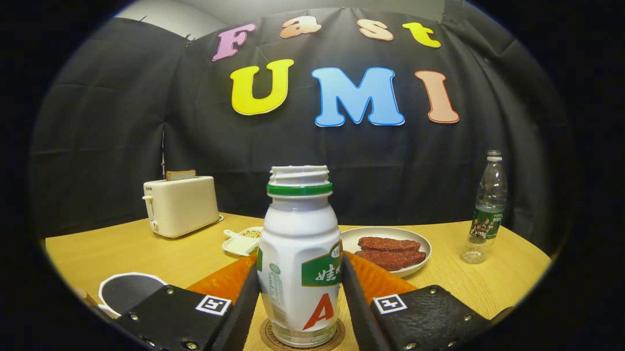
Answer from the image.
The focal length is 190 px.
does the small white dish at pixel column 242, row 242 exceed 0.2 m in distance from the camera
Yes.

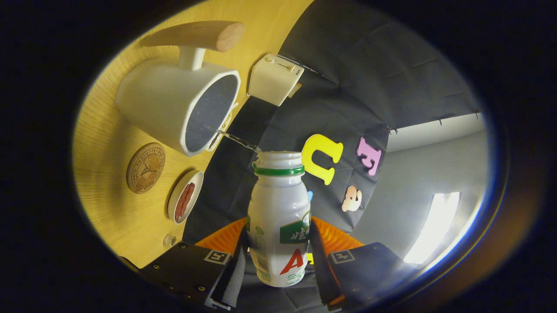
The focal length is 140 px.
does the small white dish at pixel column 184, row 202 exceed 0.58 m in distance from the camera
No.

